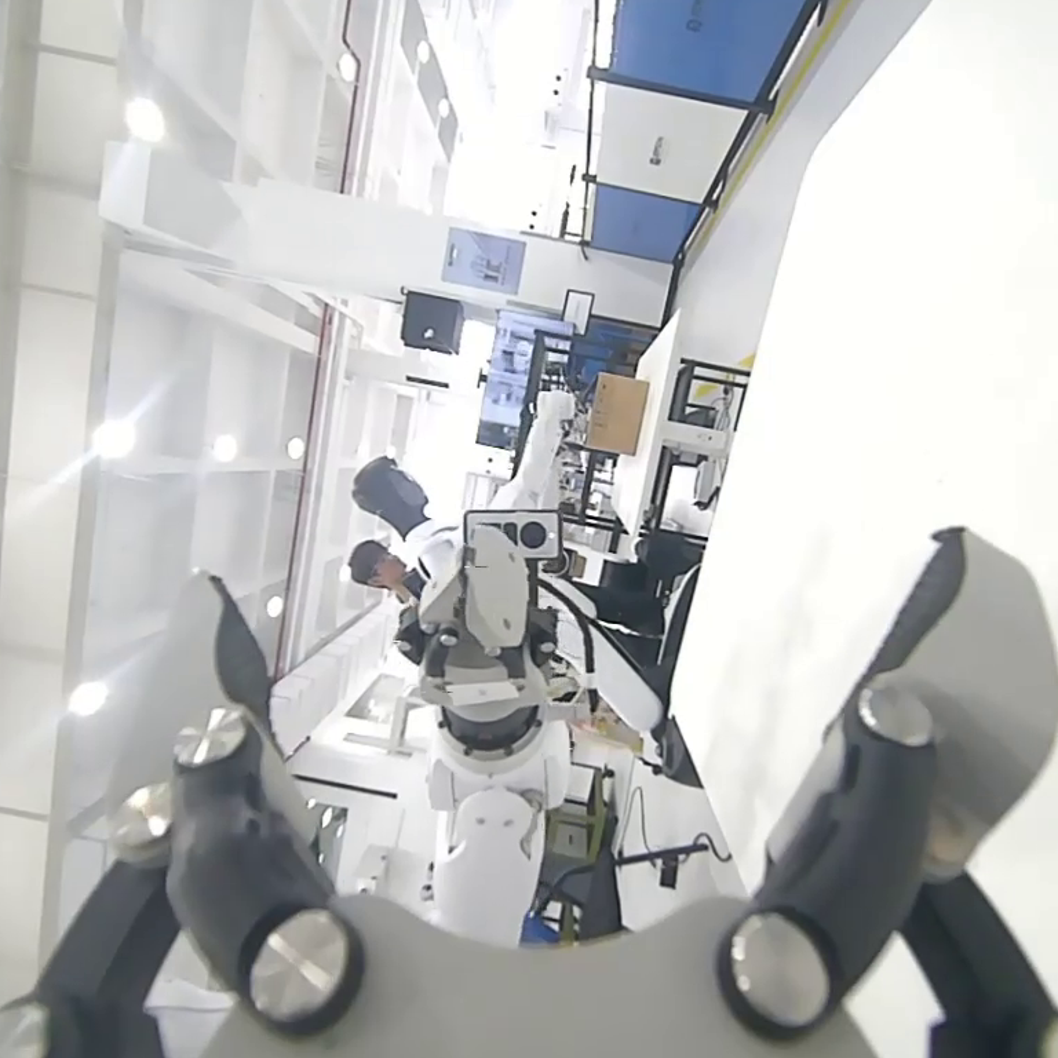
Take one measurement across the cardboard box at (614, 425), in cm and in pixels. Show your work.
True size ≈ 23.0 cm
Edges: (610, 453), (624, 377)
Size in the image = √((624 − 610)² + (453 − 377)²) = 77 px
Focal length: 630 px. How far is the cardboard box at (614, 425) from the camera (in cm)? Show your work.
Depth = focal length × true size ÷ size in the image = 630 × 23.0 ÷ 77 = 188.2 cm
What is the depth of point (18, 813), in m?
3.148
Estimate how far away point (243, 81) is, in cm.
379.0
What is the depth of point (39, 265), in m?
2.809
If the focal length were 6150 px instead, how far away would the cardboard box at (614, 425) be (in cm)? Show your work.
Depth = focal length × true size ÷ size in the image = 6150 × 23.0 ÷ 77 = 1837.0 cm
